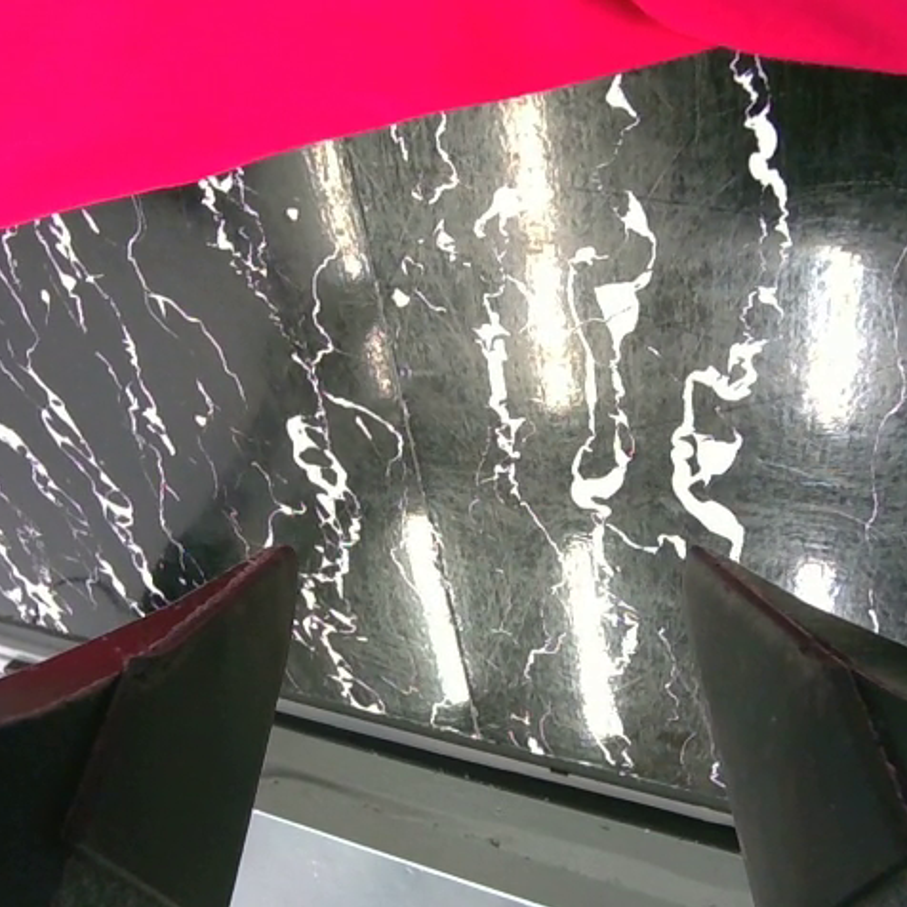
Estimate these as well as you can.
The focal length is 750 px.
Could you work out how far sideways the hand must move to line up with the red cloth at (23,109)? In inches, please. No need to be exact. Answer in a sentence.
Answer: The side offset from the fingertips to the red cloth works out to 7 inches to the left.
Tell me whether the jaws would still fall short of the red cloth once pushed 18 inches along their axis. Answer yes or no.
Answer: no
